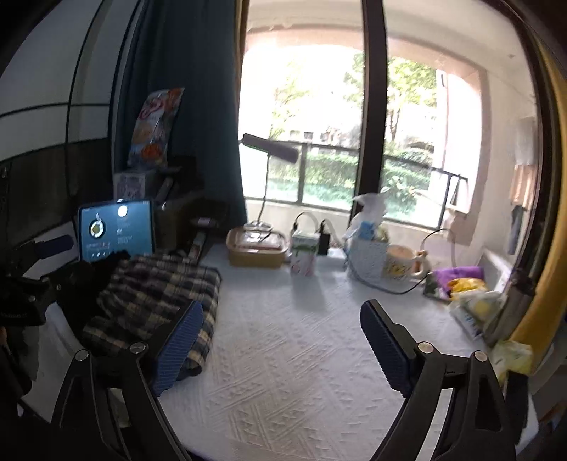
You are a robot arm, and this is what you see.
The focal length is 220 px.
### Which is more close to camera, the surface at (396, 359) or the surface at (376, 260)?
surface at (396, 359)

### When you look at this picture and think about how far things are from the camera, which would you say is nearer, the surface at (363, 356) or the surface at (369, 162)?
surface at (363, 356)

### Could you estimate how far the surface at (309, 385) is from the camera? [metres] Number only.
0.273

### Measure how far the surface at (434, 320) and the surface at (369, 162) are from each other. [metres] Number only.
0.475

### What depth does the camera see the surface at (453, 330) at? [metres] Number only.
0.349

